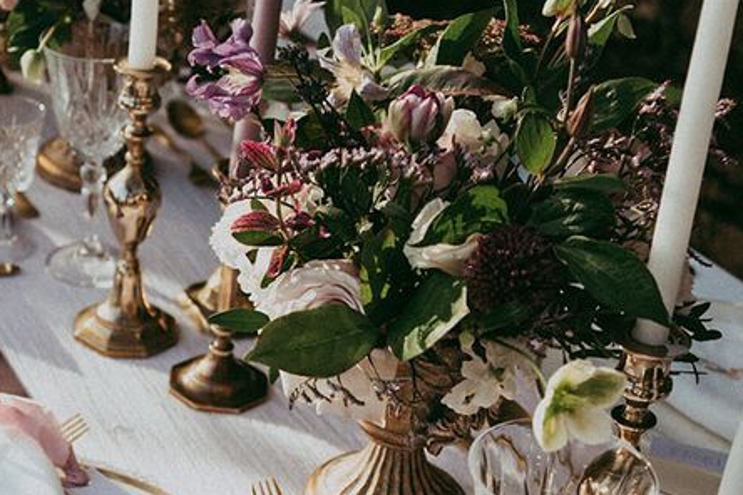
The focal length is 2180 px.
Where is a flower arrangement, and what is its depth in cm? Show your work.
Pixel: (445, 204)
Edges: (194, 44), (717, 335)
Size in pixels = sqrt((717 - 194)^2 + (335 - 44)^2) = 599 px
Real size ≈ 33.3 cm
Depth = focal length * real size / size in pixels = 2180 * 33.3 / 599 = 121.2 cm
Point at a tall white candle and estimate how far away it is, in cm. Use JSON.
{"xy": [710, 47], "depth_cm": 110.2}
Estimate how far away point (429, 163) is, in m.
1.204
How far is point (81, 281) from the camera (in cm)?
161.2
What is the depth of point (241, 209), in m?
1.260
